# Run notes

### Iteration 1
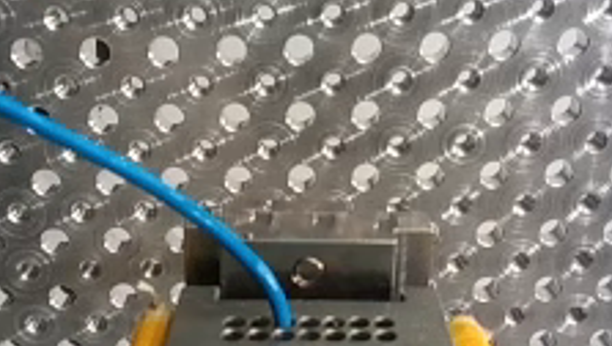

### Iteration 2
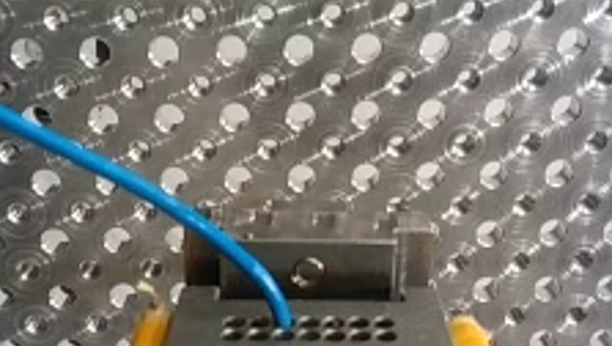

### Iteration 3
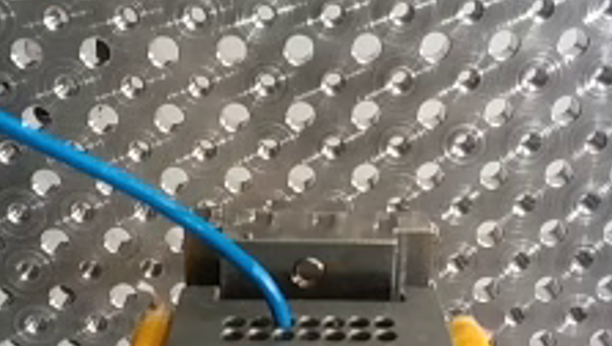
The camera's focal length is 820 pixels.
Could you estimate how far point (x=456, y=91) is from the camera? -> It's 25.0 cm away.
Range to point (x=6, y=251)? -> It's 26.5 cm away.
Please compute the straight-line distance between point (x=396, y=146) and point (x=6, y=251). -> About 12.9 cm apart.
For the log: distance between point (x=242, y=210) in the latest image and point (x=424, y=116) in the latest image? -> It's about 6.3 cm.
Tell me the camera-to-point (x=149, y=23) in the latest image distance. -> Looks like 24.3 cm.
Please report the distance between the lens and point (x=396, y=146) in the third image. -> Close to 25.6 cm.
